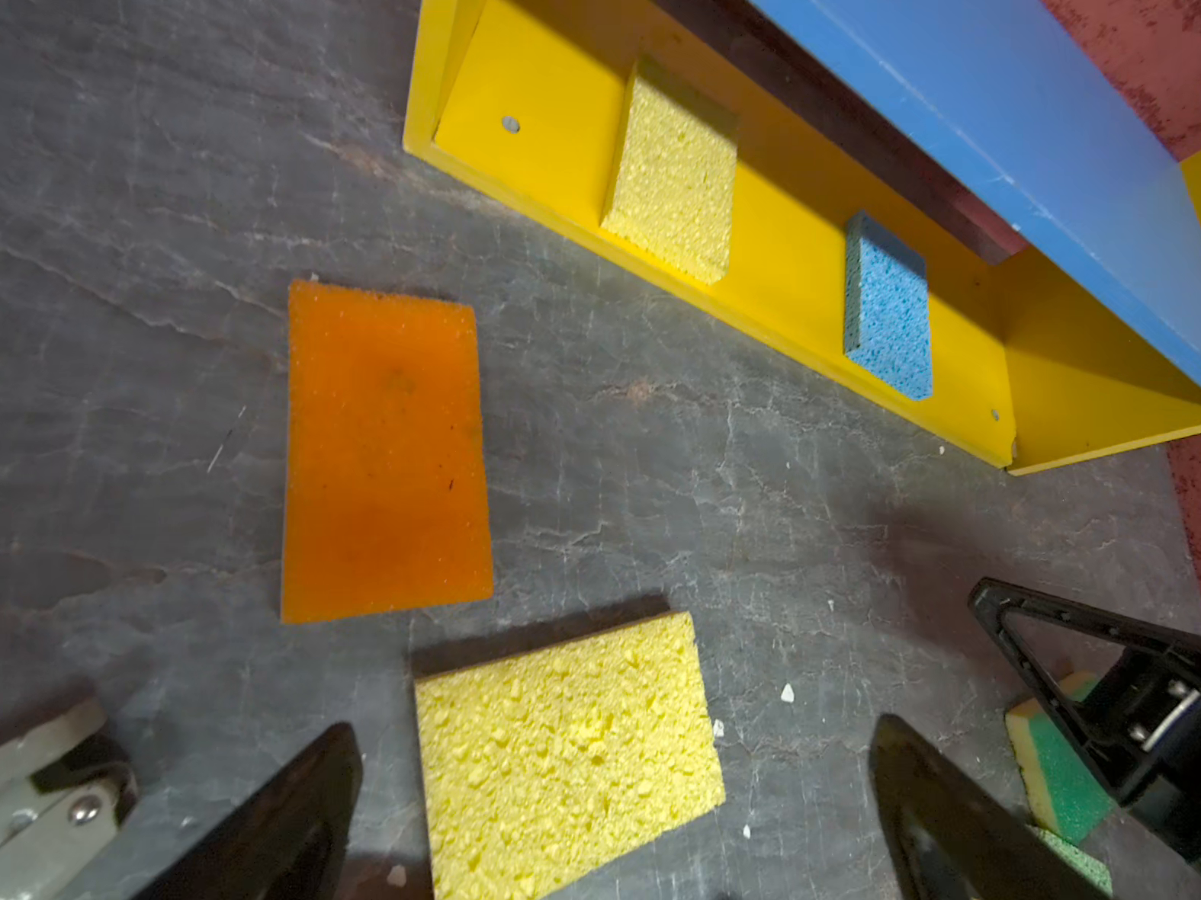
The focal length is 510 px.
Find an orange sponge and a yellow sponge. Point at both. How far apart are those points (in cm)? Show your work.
Orange sponge: at (389, 544), depth: about 18.2 cm
Yellow sponge: at (572, 763), depth: about 19.8 cm
Difference across the image: about 10.3 cm
Depth difference = 19.8 - 18.2 = 1.6 cm
Distance = sqrt(difference across the image^2 + depth difference^2) = sqrt(10.3^2 + 1.6^2) = 10.4 cm
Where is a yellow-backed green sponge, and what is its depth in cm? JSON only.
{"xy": [1070, 805], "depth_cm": 33.0}
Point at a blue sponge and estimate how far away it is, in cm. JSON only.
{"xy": [887, 312], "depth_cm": 36.6}
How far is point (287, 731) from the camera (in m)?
0.171
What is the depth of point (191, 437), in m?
0.180
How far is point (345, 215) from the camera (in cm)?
22.7
